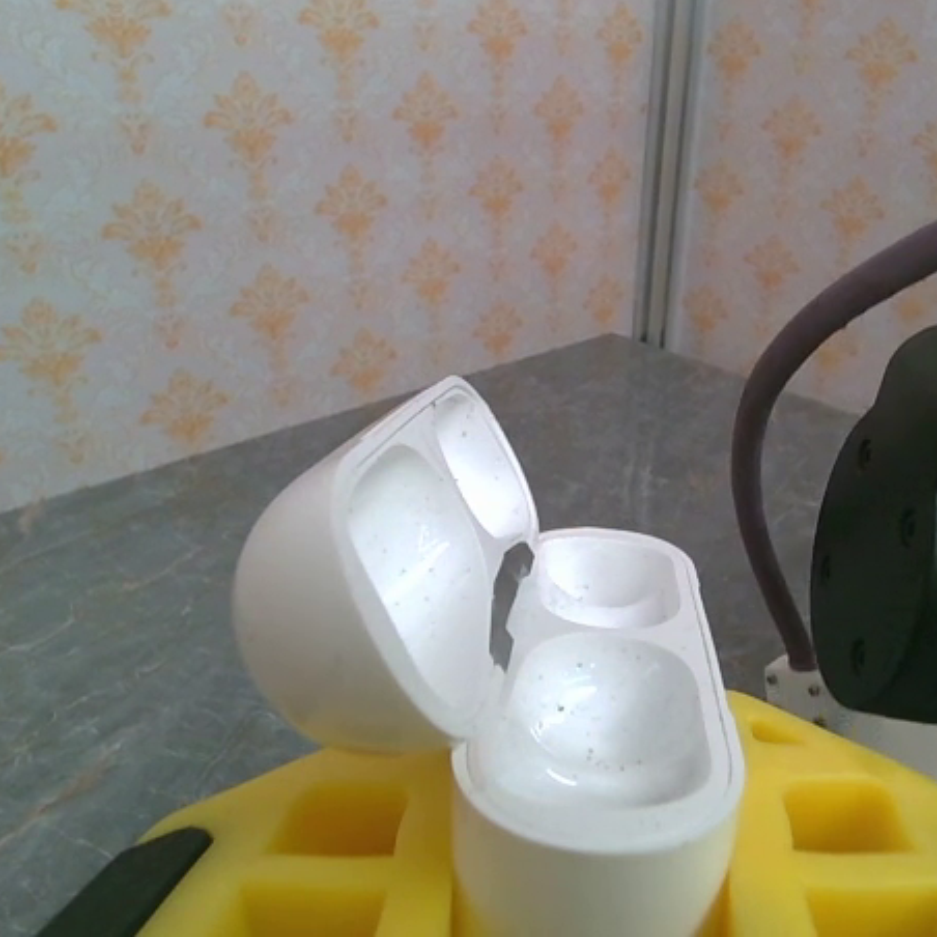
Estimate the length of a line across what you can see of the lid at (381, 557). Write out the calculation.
True size ≈ 2.2 cm
Opposite edges: (318, 465), (483, 706)
Apparent size = sqrt((483 - 318)^2 + (706 - 465)^2) = 292 px
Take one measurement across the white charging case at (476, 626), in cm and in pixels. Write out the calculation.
True size ≈ 4.0 cm
Opposite edges: (322, 460), (718, 887)
Apparent size = sqrt((718 - 322)^2 + (887 - 460)^2) = 582 px
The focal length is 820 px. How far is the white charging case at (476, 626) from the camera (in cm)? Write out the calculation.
Depth = focal length * true size / apparent size = 820 * 4.0 / 582 = 5.6 cm
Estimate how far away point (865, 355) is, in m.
0.745
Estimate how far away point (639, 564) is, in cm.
9.8
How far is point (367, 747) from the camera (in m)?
0.056
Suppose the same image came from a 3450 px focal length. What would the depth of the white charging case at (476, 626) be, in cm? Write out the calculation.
Depth = focal length * true size / apparent size = 3450 * 4.0 / 582 = 23.7 cm
